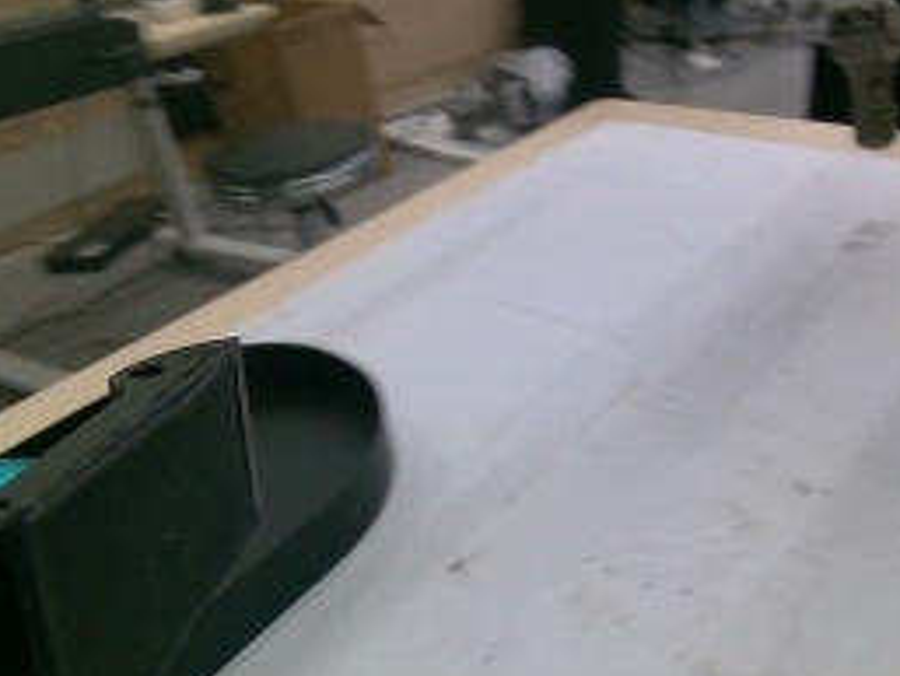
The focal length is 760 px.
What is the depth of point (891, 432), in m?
0.342
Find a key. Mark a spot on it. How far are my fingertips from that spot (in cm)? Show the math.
Where the fingertips would meet: at (604, 379), depth ~ 11.4 cm
Key: at (870, 36), depth ~ 27.1 cm
Forward = object depth - fingertip depth = 27.1 - 11.4 = 15.7 cm
Right of the fingertips ~ 10.9 cm
Down from the fingertips ~ -11.2 cm
Straight-line distance = sqrt(forward**2 + right**2 + down**2) = sqrt(15.7**2 + 10.9**2 + (-11.2)**2) = 22.2 cm
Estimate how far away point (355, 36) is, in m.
2.263
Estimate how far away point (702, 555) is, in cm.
29.5
